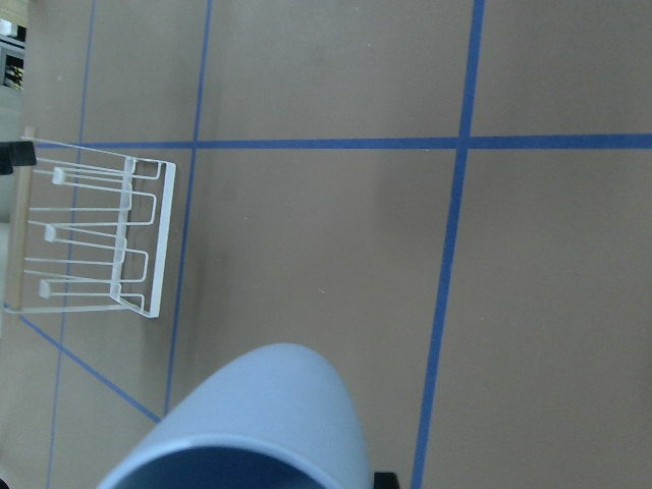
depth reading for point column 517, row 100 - 37.4 cm
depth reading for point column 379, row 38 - 45.1 cm
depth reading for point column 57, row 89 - 97.7 cm
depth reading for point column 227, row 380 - 14.7 cm
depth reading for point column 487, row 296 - 38.0 cm
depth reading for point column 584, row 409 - 32.7 cm
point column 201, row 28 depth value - 64.4 cm
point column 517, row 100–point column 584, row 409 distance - 23.6 cm
